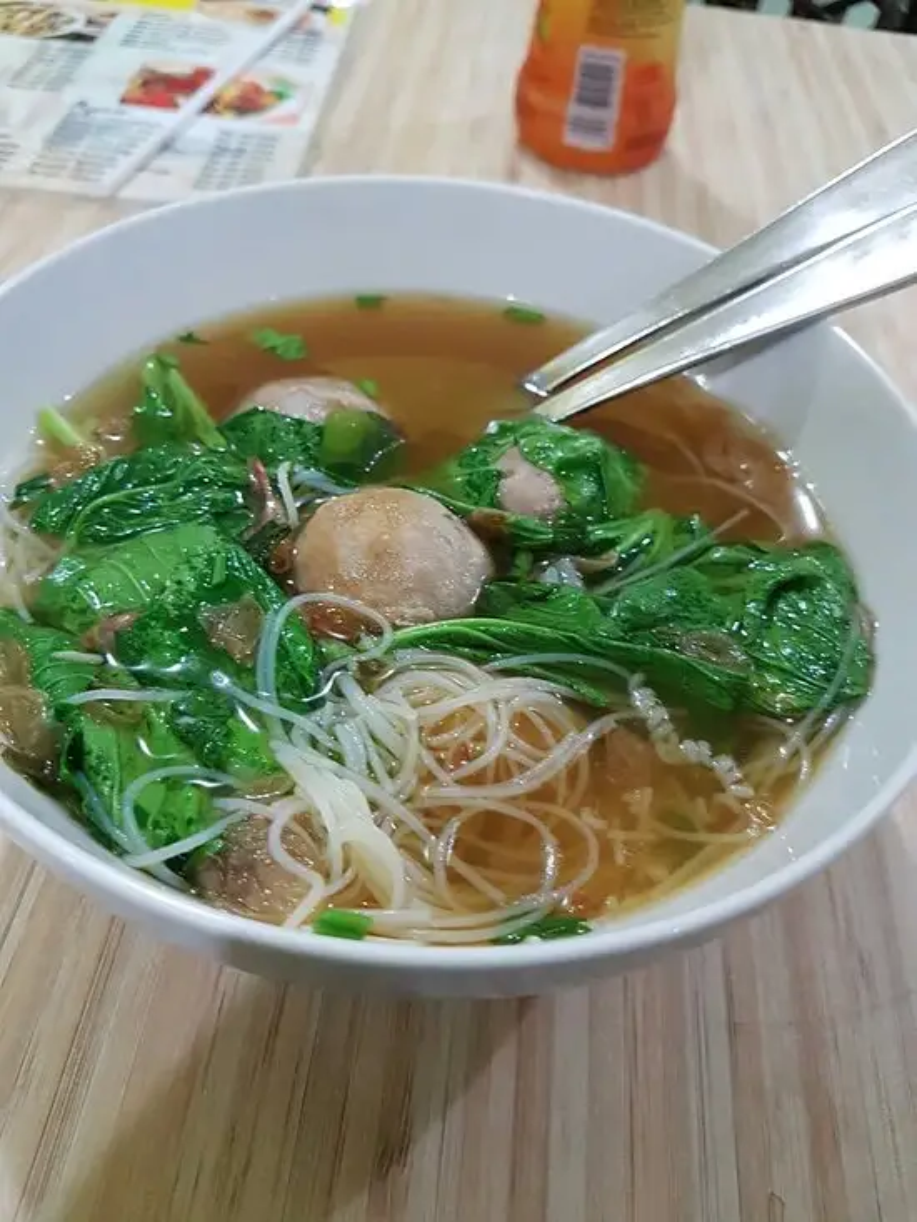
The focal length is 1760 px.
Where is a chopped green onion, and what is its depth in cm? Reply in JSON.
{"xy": [546, 931], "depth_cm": 30.6}
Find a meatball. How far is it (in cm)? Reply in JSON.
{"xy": [392, 555], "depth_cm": 34.4}
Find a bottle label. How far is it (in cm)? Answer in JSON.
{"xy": [596, 99], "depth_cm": 48.0}
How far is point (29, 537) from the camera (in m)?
0.350
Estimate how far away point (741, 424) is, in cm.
39.6
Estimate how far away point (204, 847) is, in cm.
30.6
